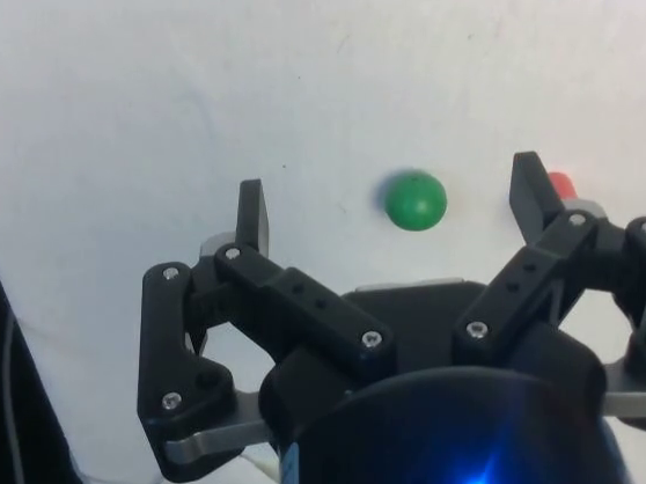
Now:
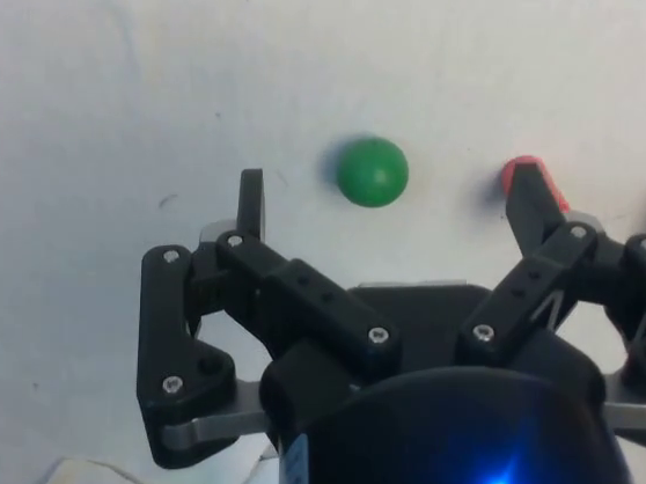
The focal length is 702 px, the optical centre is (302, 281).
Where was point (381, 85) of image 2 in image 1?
[416, 129]
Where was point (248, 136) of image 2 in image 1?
[310, 180]
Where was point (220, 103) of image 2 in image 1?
[285, 157]
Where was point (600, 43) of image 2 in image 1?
[605, 75]
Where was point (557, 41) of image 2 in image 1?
[566, 78]
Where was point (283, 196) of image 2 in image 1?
[344, 224]
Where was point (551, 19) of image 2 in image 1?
[558, 61]
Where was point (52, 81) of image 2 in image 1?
[152, 155]
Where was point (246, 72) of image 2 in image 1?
[303, 132]
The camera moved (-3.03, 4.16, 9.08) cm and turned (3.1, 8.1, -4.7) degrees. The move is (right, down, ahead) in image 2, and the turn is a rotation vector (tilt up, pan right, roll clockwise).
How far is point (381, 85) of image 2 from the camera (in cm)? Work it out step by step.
Match in image 1: (416, 129)
Lens distortion: small
Corrected for the turn = (416, 129) rotated by (-3.1, -8.1, 4.7) degrees = (325, 176)
Parallax in y = 176 - 85 = 91 px
Pixels from centre = 176 - 281 = -105 px
Depth = (focal length * move down - pixels from centre * move ahead) / parallax = (702 * 4.16 - (-105) * 9.08) / 91 = (2920.32 - (-953.4)) / 91 = 3873.72 / 91 = 42.6 cm
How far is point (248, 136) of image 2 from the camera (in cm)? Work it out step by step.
Match in image 1: (310, 180)
Lens distortion: small
Corrected for the turn = (310, 180) rotated by (-3.1, -8.1, 4.7) degrees = (217, 215)
Parallax in y = 215 - 136 = 79 px
Pixels from centre = 215 - 281 = -66 px
Depth = (focal length * move down - pixels from centre * move ahead) / parallax = (702 * 4.16 - (-66) * 9.08) / 79 = (2920.32 - (-599.28)) / 79 = 3519.6 / 79 = 44.6 cm
